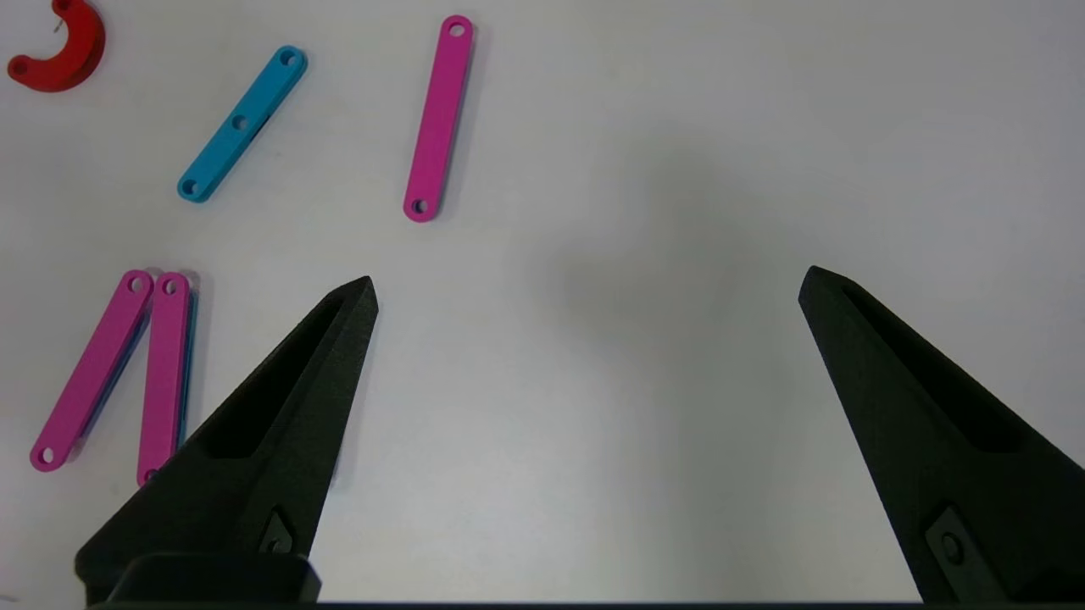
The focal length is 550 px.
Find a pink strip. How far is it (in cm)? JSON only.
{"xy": [119, 324], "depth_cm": 33.0}
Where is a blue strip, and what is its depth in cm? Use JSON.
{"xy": [280, 74], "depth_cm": 34.3}
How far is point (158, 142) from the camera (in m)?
0.35
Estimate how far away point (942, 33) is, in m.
0.33
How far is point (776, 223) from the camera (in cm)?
32.5
